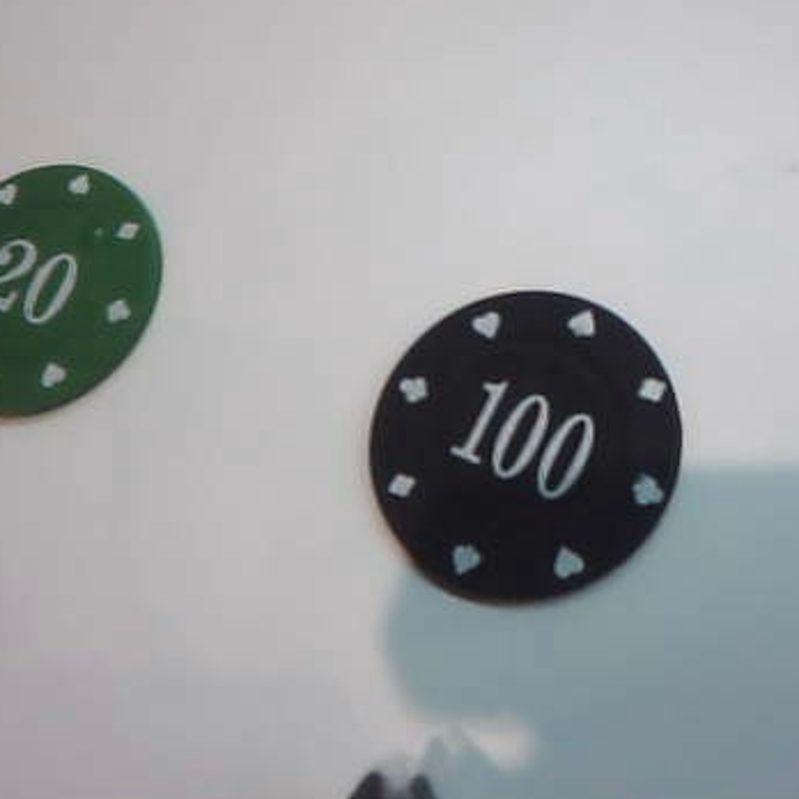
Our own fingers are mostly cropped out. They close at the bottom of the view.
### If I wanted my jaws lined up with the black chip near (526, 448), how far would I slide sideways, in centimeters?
right by 1.2cm

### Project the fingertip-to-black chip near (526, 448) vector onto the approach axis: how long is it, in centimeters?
4.1cm

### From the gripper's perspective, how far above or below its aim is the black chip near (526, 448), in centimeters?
up by 0.8cm

